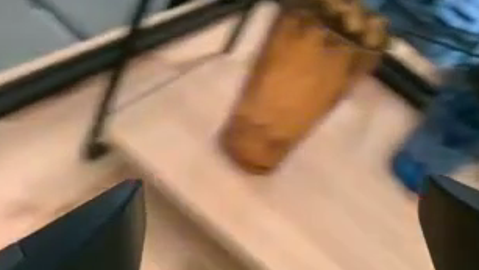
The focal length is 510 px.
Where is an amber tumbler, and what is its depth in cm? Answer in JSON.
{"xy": [328, 36], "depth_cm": 34.4}
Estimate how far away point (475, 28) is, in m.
3.098
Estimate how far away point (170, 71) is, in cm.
56.5
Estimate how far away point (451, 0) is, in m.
3.168
